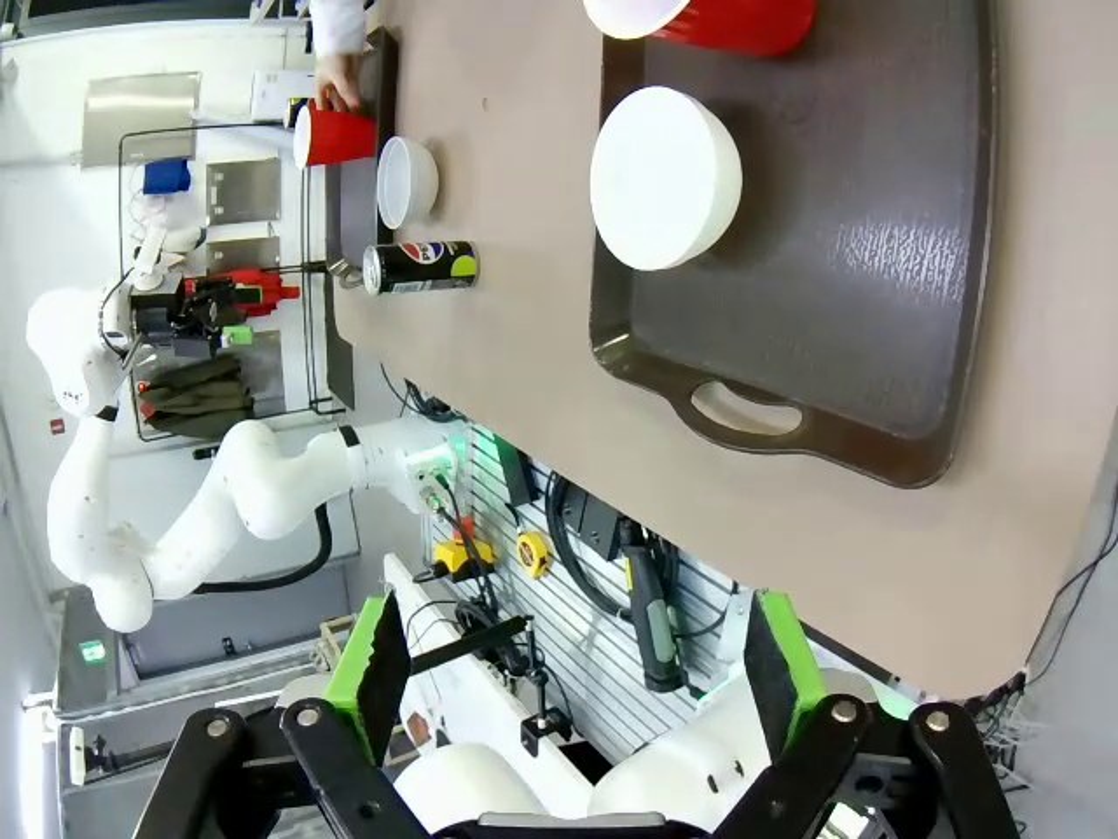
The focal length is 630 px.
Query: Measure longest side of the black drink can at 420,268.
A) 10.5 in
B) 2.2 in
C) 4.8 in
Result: C
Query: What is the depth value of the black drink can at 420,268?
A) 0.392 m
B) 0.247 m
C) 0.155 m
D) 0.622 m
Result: D
